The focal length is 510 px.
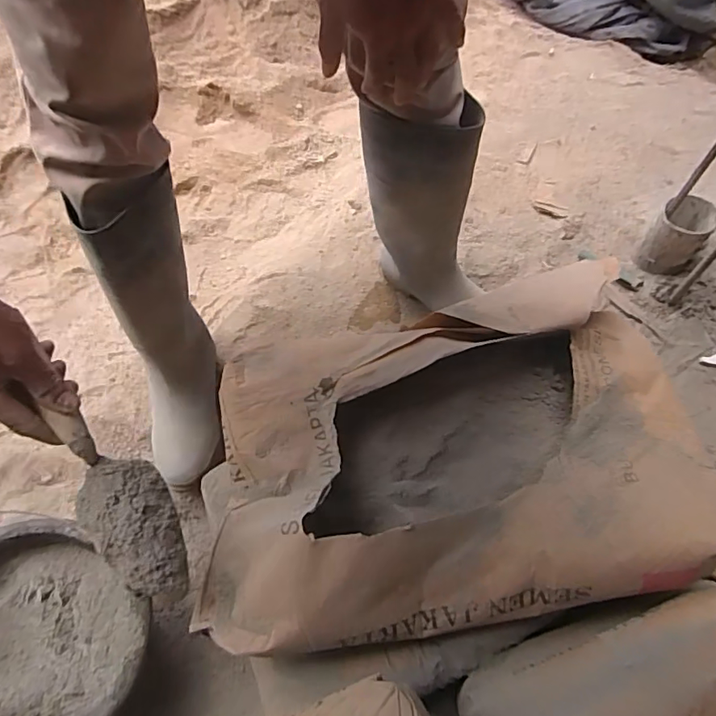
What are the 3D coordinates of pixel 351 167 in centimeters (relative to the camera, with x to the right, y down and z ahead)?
(-1.3, -42.9, 117.0)

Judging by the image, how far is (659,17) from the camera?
139.2 cm

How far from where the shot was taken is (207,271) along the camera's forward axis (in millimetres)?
1021

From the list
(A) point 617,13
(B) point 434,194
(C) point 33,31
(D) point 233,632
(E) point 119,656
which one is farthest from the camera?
(A) point 617,13

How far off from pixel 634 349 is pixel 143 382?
748 millimetres

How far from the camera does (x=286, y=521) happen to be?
20.71 inches

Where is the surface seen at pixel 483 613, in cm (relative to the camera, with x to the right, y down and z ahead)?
(13.9, 28.5, 55.1)

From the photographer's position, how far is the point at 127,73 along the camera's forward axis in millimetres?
478

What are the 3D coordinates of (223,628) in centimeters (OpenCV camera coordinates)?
(-13.3, 26.8, 50.1)

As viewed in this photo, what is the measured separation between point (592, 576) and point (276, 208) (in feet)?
3.028

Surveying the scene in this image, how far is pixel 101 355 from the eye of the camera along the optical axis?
2.958ft

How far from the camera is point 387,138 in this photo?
639 millimetres

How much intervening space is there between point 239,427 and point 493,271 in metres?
0.589

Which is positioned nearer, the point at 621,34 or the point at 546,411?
the point at 546,411

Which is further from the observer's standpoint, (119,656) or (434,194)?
(434,194)

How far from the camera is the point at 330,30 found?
0.478m

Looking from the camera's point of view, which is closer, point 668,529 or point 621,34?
point 668,529

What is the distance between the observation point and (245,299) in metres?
0.941

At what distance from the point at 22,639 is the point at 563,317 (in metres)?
0.746

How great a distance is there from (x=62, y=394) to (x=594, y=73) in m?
1.376

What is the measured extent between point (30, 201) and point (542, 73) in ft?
3.922

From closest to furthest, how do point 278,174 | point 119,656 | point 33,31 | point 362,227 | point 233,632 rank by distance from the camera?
point 33,31 < point 233,632 < point 119,656 < point 362,227 < point 278,174

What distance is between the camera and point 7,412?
44.4 cm
